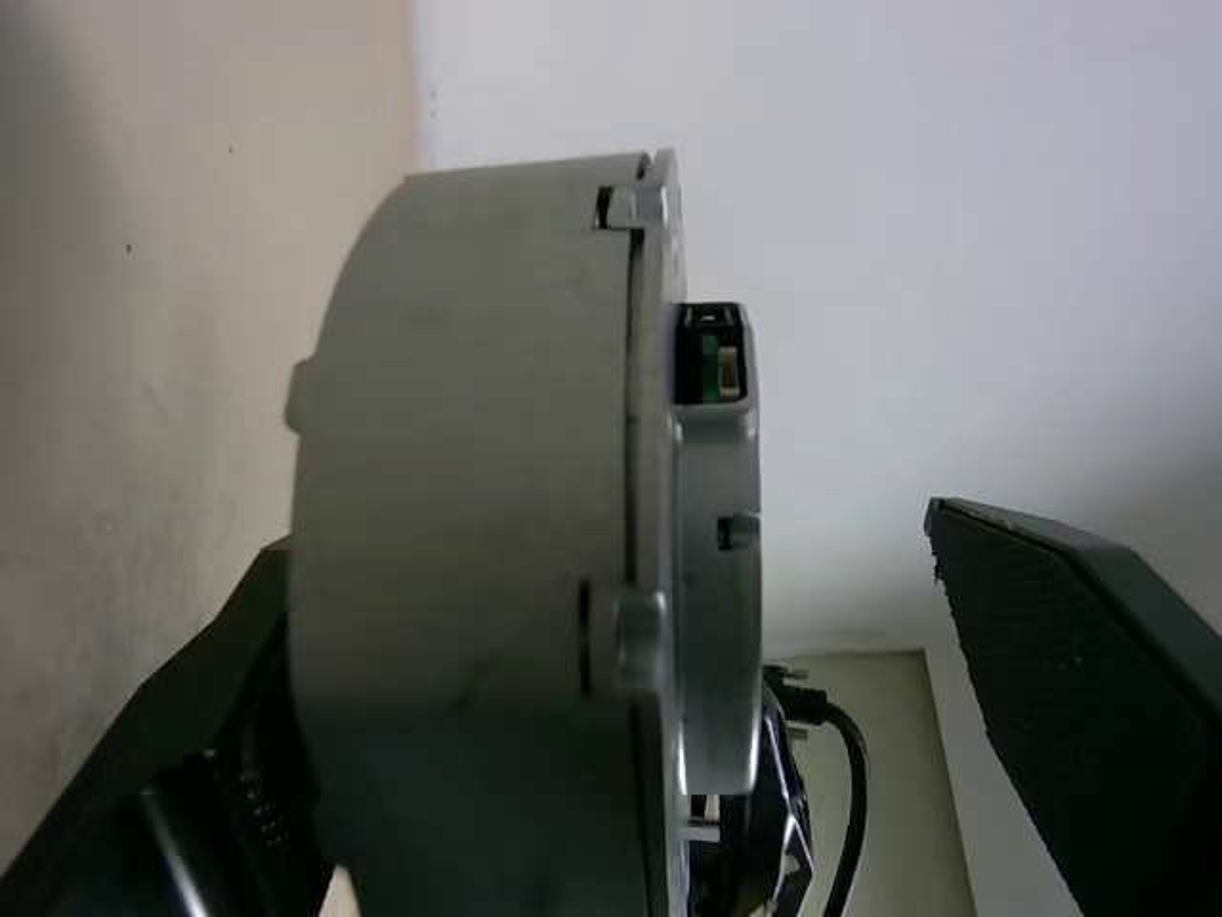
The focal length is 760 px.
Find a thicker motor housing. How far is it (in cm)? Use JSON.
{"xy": [468, 574], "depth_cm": 6.0}
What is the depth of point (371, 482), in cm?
6.2
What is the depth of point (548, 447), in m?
0.06
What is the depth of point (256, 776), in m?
0.06
